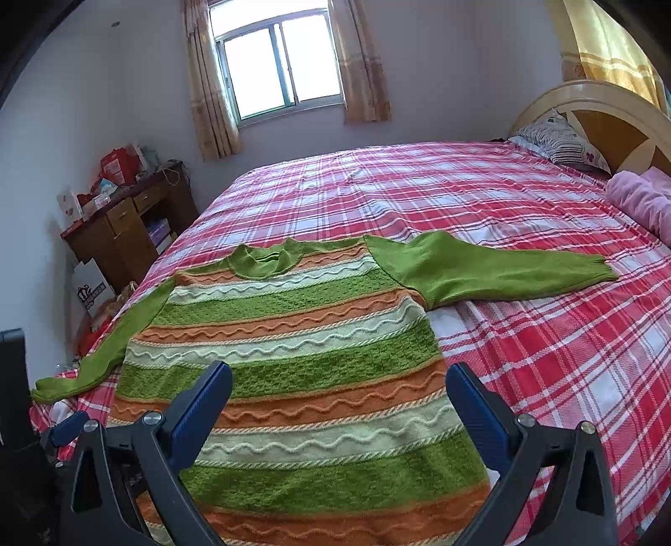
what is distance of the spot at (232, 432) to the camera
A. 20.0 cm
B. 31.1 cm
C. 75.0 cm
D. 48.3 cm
A. 20.0 cm
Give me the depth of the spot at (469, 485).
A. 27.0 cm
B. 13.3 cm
B. 13.3 cm
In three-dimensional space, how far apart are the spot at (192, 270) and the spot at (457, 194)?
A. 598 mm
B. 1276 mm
A. 598 mm
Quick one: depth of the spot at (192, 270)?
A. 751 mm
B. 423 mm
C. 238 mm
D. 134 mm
B. 423 mm
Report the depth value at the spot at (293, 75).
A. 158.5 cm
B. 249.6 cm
A. 158.5 cm
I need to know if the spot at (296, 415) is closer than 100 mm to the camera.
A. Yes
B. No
B. No
